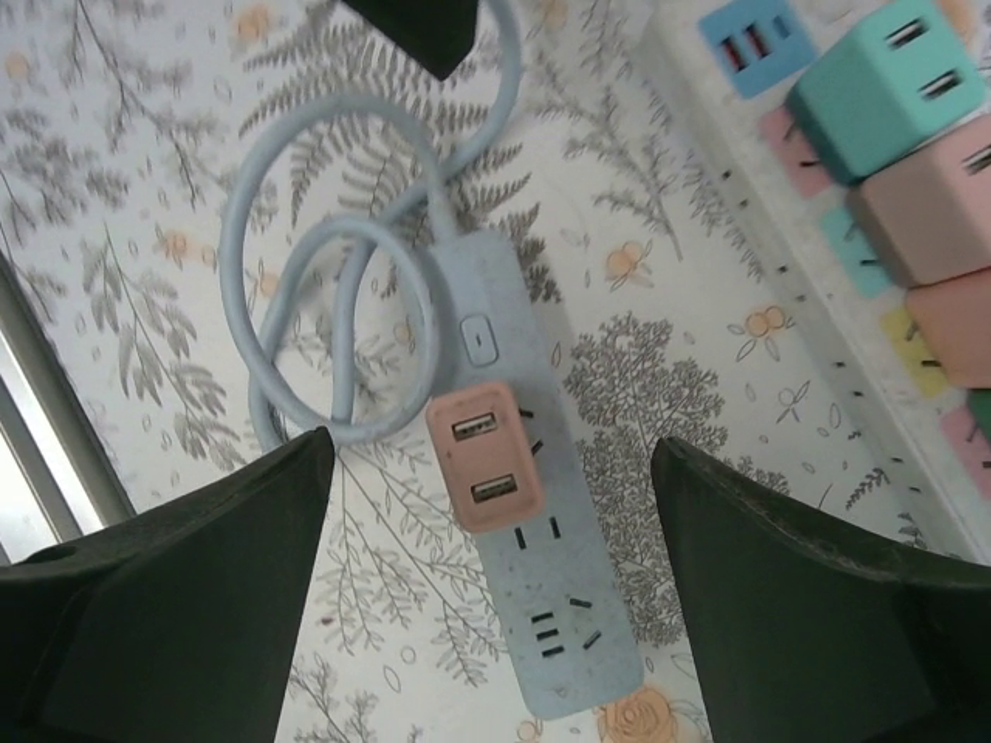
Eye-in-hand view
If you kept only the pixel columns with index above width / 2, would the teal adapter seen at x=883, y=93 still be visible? yes
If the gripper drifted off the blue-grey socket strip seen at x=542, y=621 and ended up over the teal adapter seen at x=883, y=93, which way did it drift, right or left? right
